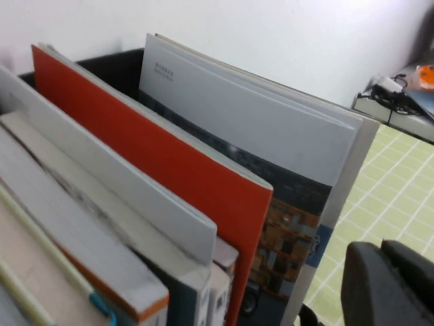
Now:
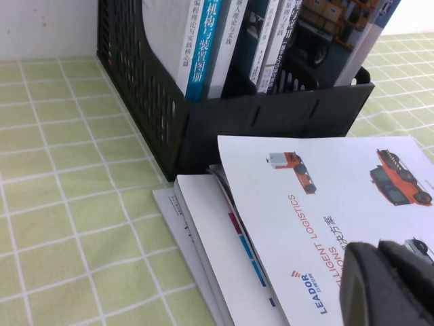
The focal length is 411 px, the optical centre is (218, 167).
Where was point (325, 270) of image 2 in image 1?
out of view
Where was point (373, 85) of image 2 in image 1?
[323, 325]
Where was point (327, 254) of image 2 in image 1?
out of view
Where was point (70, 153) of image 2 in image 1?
out of view
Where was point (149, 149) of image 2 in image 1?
out of view
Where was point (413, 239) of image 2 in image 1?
out of view
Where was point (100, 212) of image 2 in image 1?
out of view
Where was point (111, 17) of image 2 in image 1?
out of view
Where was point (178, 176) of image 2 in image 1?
out of view
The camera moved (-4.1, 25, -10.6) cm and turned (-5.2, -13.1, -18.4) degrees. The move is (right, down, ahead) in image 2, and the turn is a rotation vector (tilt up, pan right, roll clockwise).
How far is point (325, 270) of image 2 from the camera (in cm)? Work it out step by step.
In image 1: out of view, so can't triangulate
Estimated depth ≈ 36.6 cm
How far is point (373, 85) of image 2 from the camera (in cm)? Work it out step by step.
In image 1: (323, 325)
Lens distortion: small
Corrected for the turn = (323, 325) rotated by (5.2, 13.1, 18.4) degrees = (370, 335)
Shift in y = 335 - 85 = 250 px
Pixels from centre = 335 - 167 = 168 px
Depth = (focal length × move down - pixels from centre × move ahead) / shift = (411 × 25 - 168 × (-10.6)) / 250 = (10275 - (-1780.8)) / 250 = 12055.8 / 250 = 48.2 cm
